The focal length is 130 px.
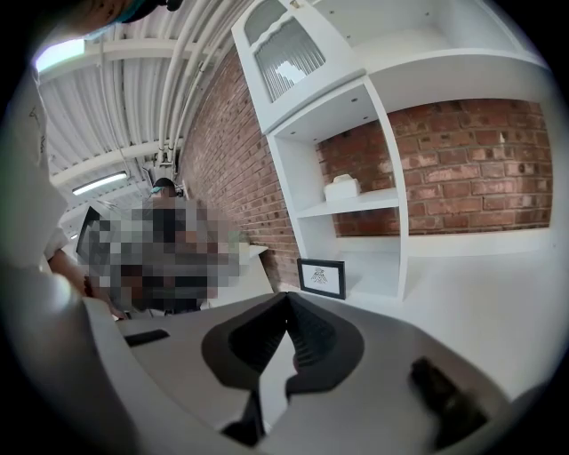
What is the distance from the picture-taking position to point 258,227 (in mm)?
1112

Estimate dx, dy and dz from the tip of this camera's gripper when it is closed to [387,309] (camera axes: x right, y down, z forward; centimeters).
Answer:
(25.3, 15.2, 14.5)

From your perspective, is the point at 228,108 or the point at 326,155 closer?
the point at 326,155

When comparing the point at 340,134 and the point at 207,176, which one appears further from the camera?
the point at 207,176

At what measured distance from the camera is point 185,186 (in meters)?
2.601

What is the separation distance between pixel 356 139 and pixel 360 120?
146 mm

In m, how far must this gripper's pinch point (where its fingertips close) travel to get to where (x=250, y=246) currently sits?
1.141

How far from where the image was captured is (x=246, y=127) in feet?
2.654

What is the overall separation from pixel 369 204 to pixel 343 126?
0.301 meters

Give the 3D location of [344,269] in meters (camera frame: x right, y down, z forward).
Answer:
(0.153, 0.116, 0.331)

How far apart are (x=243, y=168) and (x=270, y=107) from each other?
0.770 m

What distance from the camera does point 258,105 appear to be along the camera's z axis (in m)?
0.311

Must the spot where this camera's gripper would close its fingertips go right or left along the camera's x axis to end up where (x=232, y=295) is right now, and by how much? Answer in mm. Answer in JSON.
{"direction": "left", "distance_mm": 397}

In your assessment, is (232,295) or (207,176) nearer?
(232,295)

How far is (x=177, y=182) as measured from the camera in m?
3.183

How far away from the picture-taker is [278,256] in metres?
1.062

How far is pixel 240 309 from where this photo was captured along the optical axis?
0.250 feet

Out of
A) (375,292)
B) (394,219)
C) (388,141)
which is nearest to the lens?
(388,141)

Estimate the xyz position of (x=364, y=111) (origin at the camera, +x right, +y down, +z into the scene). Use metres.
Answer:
(0.210, -0.310, 0.264)

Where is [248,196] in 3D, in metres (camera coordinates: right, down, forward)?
(-0.315, -0.241, 1.057)

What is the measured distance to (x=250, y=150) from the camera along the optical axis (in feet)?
2.841

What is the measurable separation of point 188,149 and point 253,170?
6.298 ft

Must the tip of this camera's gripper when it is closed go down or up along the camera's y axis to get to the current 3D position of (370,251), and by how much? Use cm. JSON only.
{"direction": "down", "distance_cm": 5.2}

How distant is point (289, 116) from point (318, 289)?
0.494 m

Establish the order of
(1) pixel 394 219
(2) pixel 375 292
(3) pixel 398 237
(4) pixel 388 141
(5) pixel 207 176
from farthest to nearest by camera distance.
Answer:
(5) pixel 207 176
(1) pixel 394 219
(3) pixel 398 237
(2) pixel 375 292
(4) pixel 388 141

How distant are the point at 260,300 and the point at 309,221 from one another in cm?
35.8

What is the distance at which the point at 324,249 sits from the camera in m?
0.497
